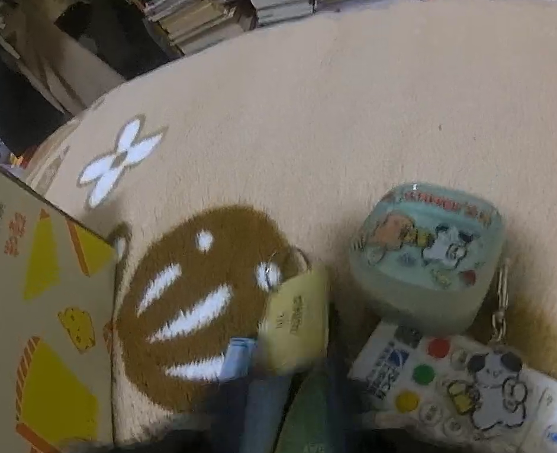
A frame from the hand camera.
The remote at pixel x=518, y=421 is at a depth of 0.09 m.
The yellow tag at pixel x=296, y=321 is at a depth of 0.12 m.
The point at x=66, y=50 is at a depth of 0.80 m.
